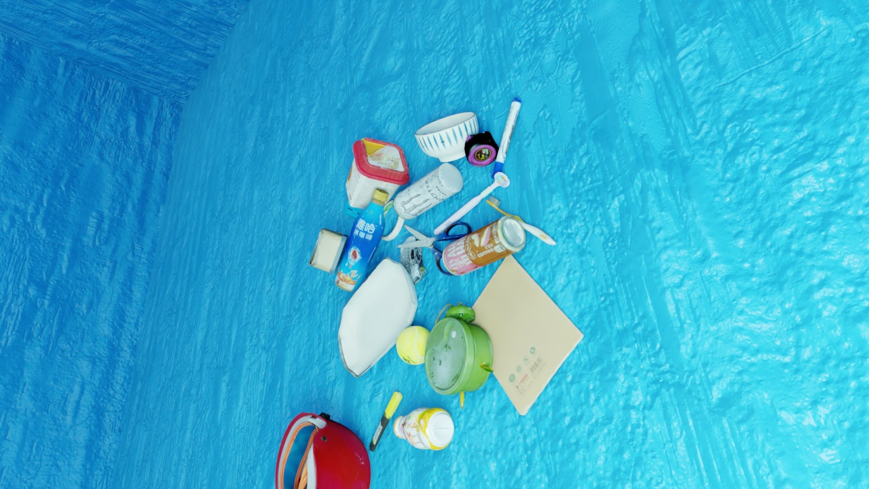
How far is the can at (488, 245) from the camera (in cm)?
98.7
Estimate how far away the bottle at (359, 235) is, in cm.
127.6
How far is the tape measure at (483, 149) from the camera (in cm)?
107.5
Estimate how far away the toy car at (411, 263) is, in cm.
117.3
